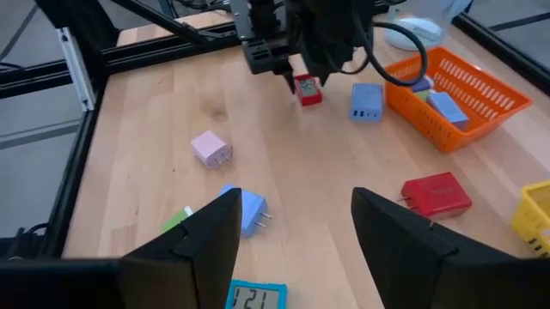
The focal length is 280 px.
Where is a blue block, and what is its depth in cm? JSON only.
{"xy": [366, 101], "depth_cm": 41.4}
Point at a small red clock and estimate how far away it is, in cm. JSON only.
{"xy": [307, 90], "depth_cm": 46.6}
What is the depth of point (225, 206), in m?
0.087
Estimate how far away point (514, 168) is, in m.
0.349
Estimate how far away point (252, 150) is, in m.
0.417
